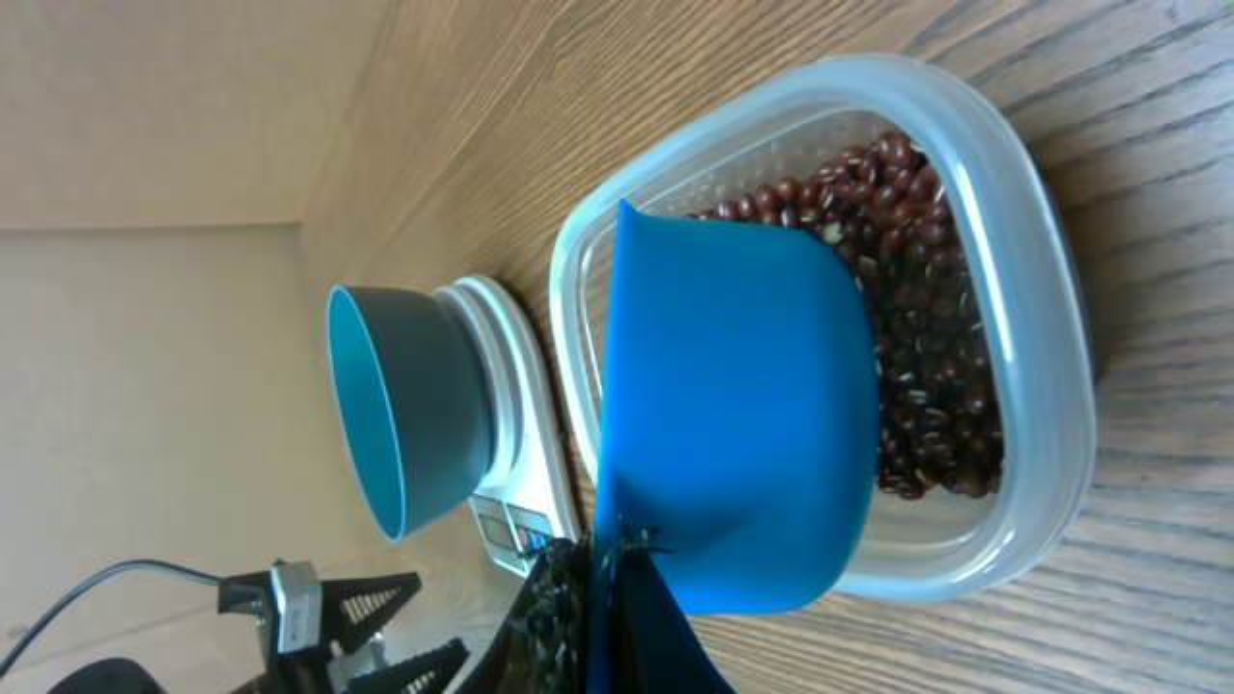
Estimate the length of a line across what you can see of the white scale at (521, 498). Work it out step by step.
Actual span ≈ 18.9 cm
Edges: (478, 276), (531, 550)
Apparent span = √((531 − 478)² + (550 − 276)²) = 279 px
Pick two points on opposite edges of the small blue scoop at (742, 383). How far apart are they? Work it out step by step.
Actual span ≈ 7.6 cm
Edges: (729, 612), (751, 225)
Apparent span = √((751 − 729)² + (612 − 225)²) = 388 px
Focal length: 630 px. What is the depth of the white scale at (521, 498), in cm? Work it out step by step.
Distance = focal length × actual span / apparent span = 630 × 18.9 / 279 = 42.7 cm
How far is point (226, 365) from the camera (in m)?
1.050
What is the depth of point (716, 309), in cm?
11.6
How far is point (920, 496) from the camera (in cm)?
15.6
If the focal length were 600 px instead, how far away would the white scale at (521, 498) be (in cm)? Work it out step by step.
Distance = focal length × actual span / apparent span = 600 × 18.9 / 279 = 40.6 cm
